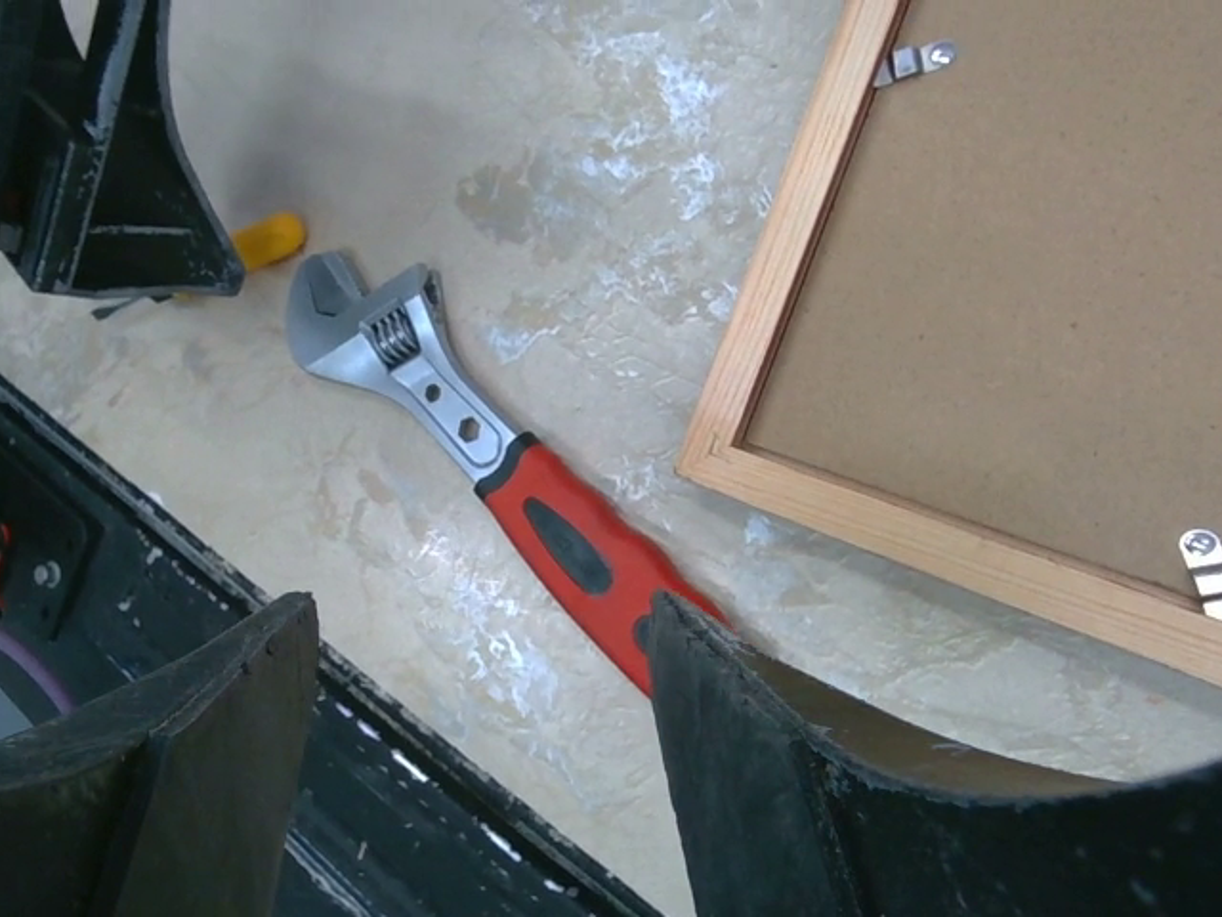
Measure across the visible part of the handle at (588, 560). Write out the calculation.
Physical span: about 3.4 cm
Endpoints: (552, 595), (627, 524)
Span in the image = sqrt((627 - 552)^2 + (595 - 524)^2) = 103 px
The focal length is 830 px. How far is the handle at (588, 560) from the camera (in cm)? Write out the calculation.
Distance from the camera = focal length * physical span / span in the image = 830 * 3.4 / 103 = 27.4 cm
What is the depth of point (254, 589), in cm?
36.1
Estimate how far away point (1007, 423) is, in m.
0.215
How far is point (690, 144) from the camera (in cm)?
27.0
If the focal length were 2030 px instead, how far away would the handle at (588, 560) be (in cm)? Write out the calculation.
Distance from the camera = focal length * physical span / span in the image = 2030 * 3.4 / 103 = 67.0 cm
